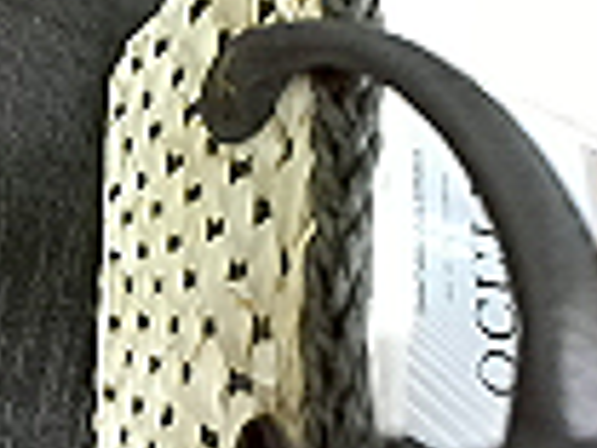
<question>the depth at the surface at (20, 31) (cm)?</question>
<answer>29.8</answer>
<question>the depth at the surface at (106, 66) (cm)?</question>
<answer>32.7</answer>
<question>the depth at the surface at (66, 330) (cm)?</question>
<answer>29.6</answer>
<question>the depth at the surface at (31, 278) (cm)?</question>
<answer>28.7</answer>
